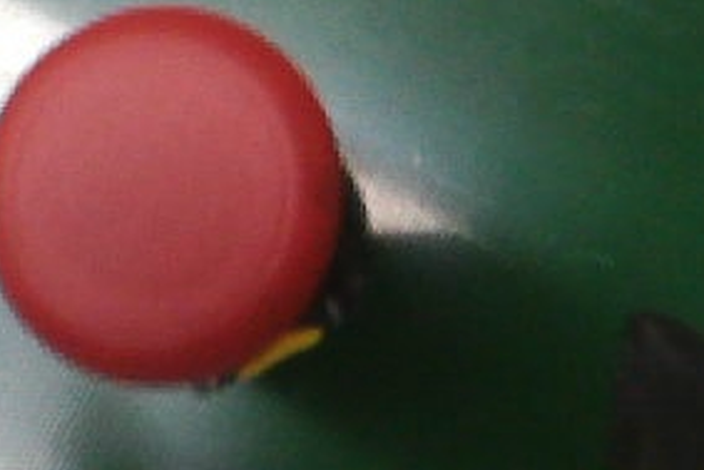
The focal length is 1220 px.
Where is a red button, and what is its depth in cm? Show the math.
Location: (165, 192)
Edges: (90, 22), (236, 382)
Size in the image = √((236 − 90)² + (382 − 22)²) = 388 px
Real size ≈ 4.0 cm
Distance from the camera = focal length × real size ÷ size in the image = 1220 × 4.0 ÷ 388 = 12.6 cm
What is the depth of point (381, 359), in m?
0.190
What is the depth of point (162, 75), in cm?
12.3
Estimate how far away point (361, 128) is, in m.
0.196
